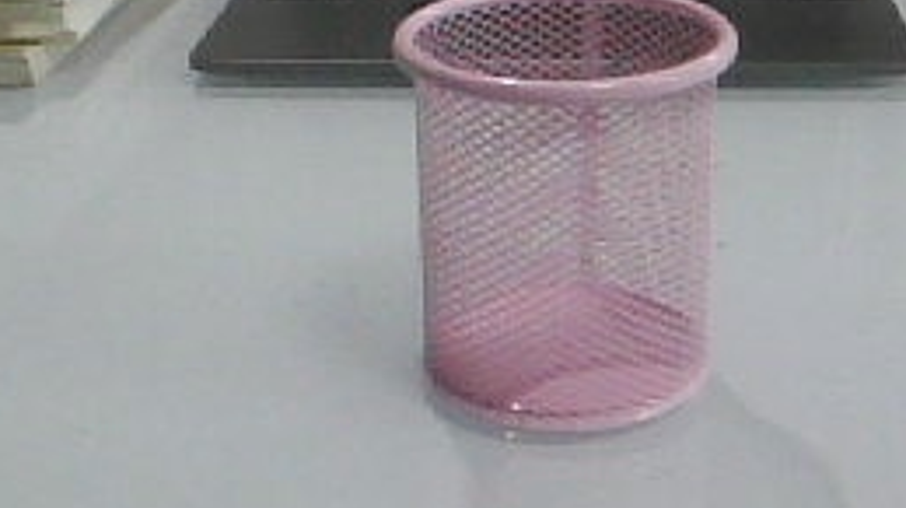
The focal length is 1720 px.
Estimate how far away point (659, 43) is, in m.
0.48
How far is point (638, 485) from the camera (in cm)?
43.9
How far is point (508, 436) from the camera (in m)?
0.45
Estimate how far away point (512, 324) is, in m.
0.44
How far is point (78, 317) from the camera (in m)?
0.53
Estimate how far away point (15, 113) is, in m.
0.70
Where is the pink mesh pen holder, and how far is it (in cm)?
(568, 131), 41.9 cm
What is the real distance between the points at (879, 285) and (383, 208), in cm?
17.7
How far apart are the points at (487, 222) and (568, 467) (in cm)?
6.8
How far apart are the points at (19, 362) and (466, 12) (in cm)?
16.5
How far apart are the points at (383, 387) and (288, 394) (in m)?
0.03
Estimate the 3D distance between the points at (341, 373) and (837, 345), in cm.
14.6
